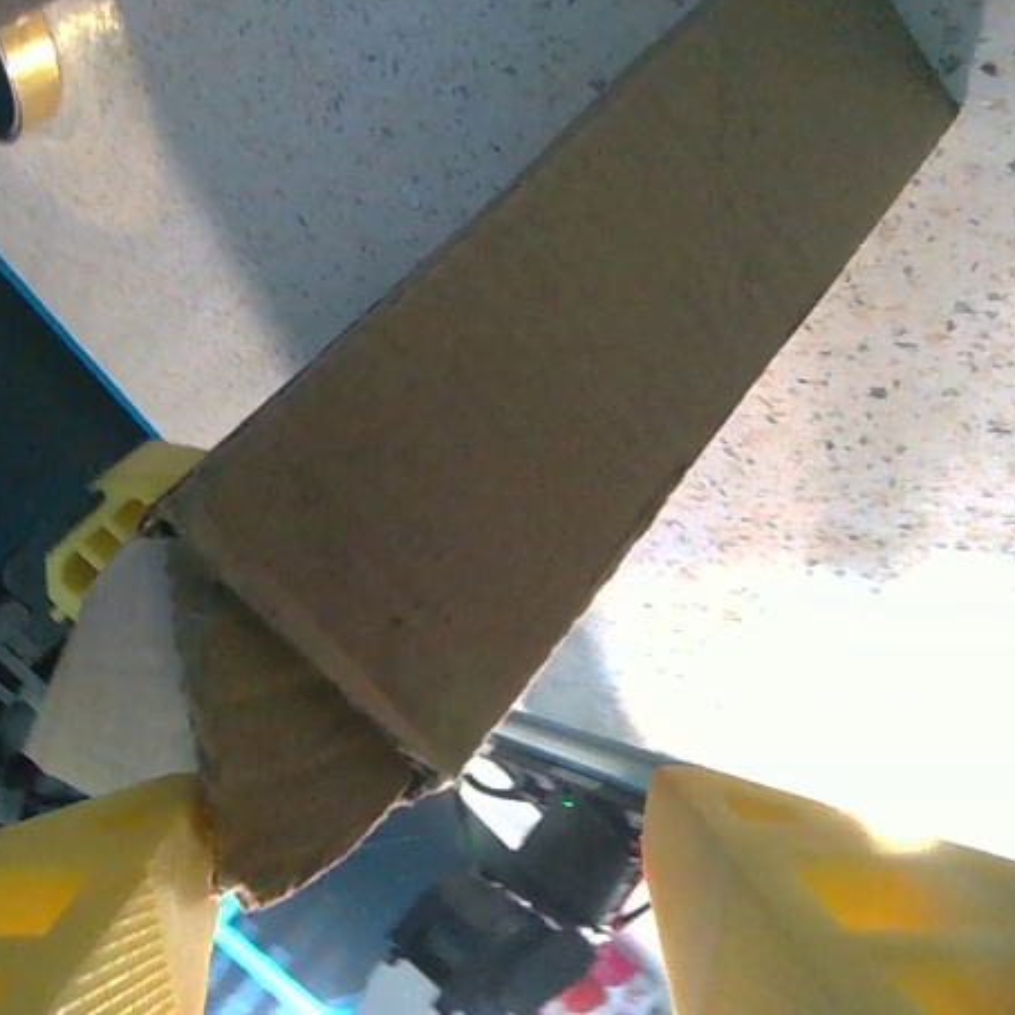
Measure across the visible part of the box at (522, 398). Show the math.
Real span ≈ 4.0 cm
Edges: (411, 278), (643, 530)
Span in pixels = √((643 − 411)² + (530 − 278)²) = 343 px
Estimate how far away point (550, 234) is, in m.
0.101
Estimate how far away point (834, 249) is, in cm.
12.3
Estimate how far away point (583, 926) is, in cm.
49.3
